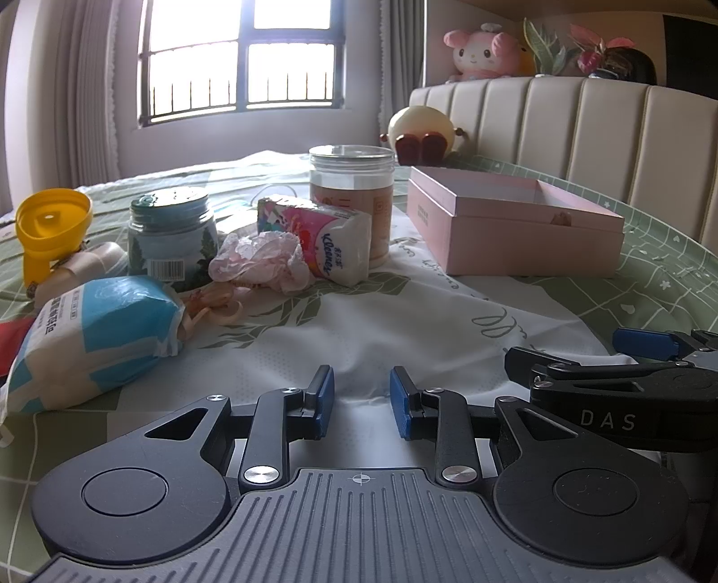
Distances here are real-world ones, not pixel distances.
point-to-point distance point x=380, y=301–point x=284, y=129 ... 210 cm
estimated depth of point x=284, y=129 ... 195 cm
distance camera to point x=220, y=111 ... 179 cm
